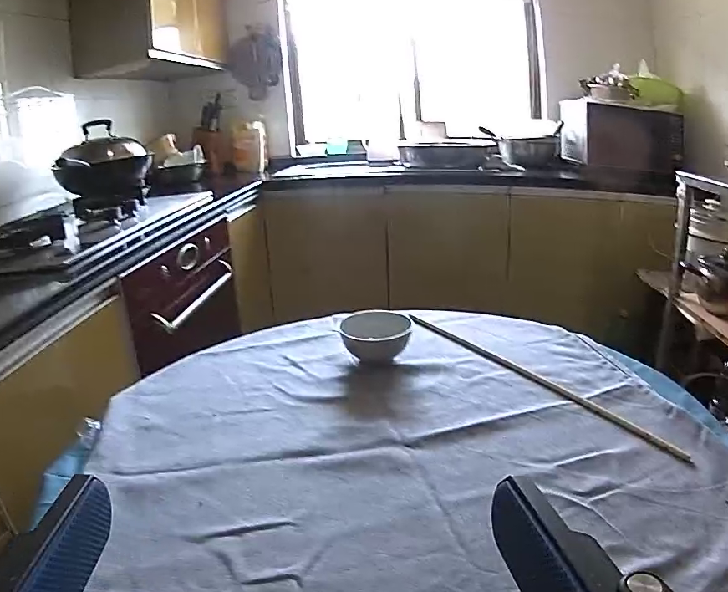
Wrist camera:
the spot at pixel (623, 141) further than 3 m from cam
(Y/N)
N.
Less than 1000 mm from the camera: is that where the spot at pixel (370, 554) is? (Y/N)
Y.
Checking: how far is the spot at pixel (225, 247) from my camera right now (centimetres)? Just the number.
137.8
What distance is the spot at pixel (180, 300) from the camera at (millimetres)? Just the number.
1092
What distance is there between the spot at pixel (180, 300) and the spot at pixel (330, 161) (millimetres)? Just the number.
1260
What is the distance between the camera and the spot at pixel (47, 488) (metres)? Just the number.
0.476
